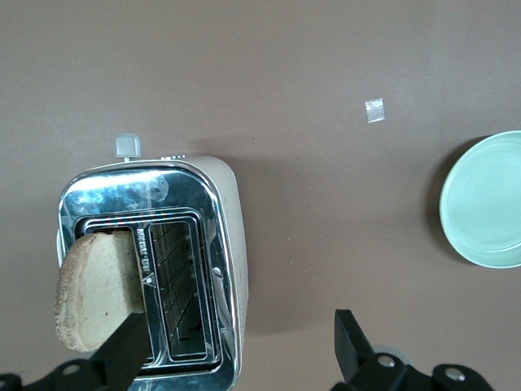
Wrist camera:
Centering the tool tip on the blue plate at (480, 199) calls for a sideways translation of 0.330 metres right.
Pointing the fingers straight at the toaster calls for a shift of 0.064 metres left and 0.048 metres up.
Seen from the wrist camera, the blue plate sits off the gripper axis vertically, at 0.035 metres up.
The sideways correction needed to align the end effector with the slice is 0.127 metres left.
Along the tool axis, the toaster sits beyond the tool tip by 0.116 metres.
